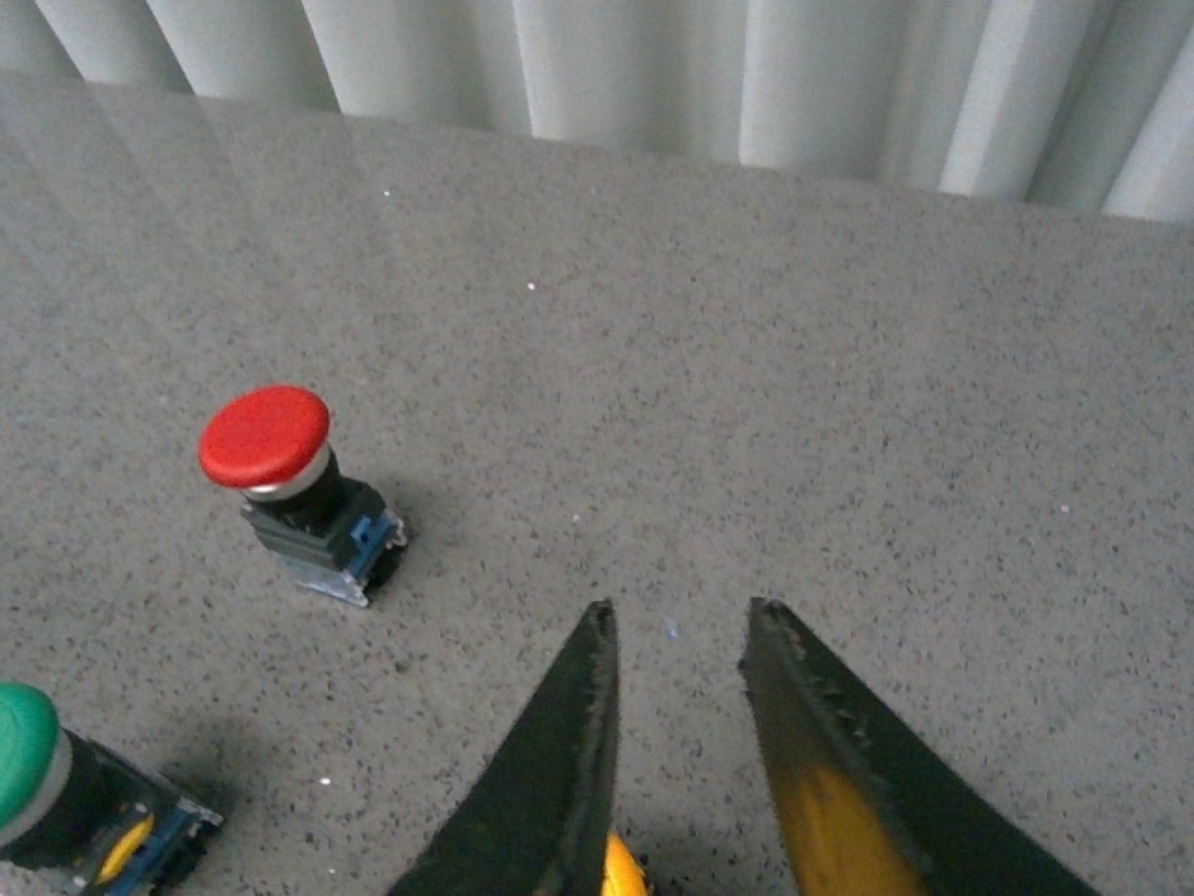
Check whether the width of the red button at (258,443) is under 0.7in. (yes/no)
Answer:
no
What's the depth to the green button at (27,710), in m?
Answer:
approximately 0.174m
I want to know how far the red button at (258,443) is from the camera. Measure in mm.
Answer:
approximately 220mm
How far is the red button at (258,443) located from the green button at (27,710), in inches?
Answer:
approximately 3.4in
